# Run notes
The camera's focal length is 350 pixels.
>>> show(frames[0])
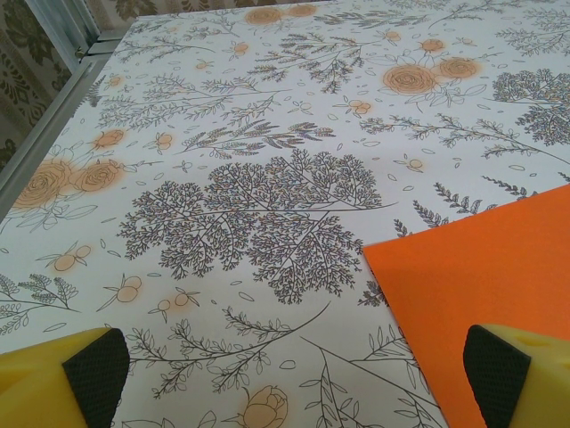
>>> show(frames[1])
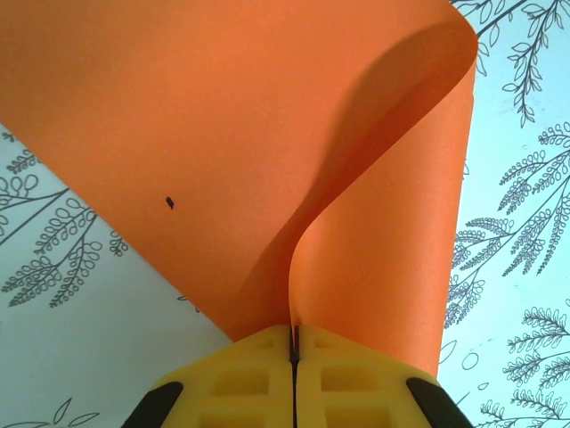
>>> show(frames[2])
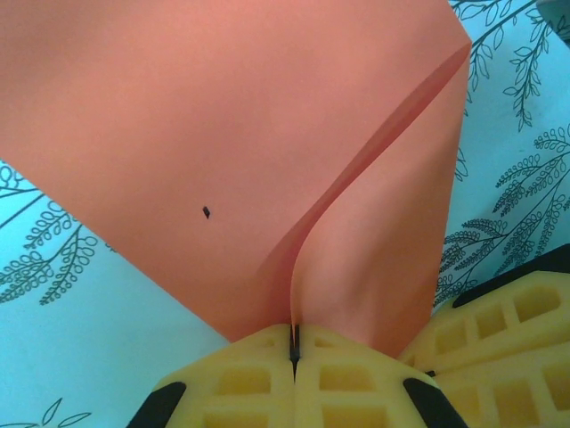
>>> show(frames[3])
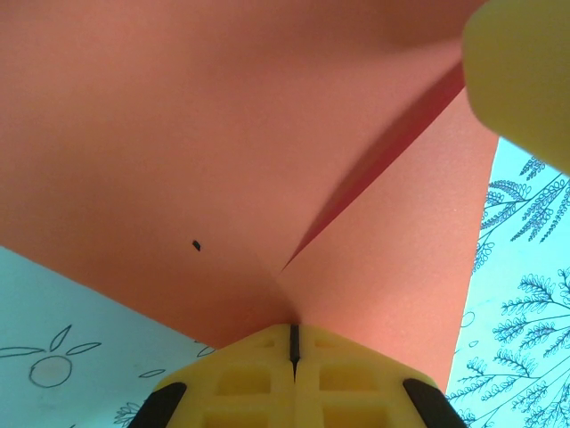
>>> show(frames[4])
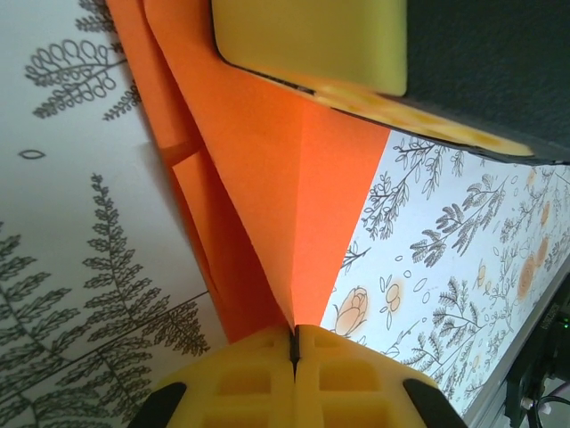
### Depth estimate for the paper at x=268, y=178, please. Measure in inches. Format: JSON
{"result_in": 3.3}

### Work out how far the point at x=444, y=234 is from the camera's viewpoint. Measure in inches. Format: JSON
{"result_in": 6.5}

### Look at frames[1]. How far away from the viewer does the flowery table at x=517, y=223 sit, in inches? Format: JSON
{"result_in": 4.3}

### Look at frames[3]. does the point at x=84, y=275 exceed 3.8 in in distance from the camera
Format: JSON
{"result": false}

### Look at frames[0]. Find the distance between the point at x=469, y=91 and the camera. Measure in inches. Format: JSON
{"result_in": 10.1}

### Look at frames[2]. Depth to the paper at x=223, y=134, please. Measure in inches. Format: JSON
{"result_in": 3.1}

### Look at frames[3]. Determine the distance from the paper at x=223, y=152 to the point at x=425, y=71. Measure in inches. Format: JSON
{"result_in": 2.0}

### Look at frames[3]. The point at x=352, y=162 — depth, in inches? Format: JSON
{"result_in": 3.3}

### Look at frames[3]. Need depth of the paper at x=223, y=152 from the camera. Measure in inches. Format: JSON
{"result_in": 2.9}

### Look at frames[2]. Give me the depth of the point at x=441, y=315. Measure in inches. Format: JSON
{"result_in": 4.1}

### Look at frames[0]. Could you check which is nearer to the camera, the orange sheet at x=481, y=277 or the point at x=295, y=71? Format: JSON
{"result": "orange sheet at x=481, y=277"}

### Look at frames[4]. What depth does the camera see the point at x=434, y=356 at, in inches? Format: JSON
{"result_in": 7.3}

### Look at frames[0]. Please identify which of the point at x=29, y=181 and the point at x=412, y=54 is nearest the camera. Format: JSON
{"result": "point at x=29, y=181"}

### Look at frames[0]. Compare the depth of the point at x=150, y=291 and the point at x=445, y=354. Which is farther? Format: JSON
{"result": "point at x=150, y=291"}

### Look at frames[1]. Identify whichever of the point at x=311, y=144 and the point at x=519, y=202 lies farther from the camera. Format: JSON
{"result": "point at x=519, y=202"}

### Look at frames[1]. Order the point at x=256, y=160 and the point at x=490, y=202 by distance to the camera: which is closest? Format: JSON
{"result": "point at x=256, y=160"}

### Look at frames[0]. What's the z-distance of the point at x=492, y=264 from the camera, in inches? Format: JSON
{"result_in": 6.8}

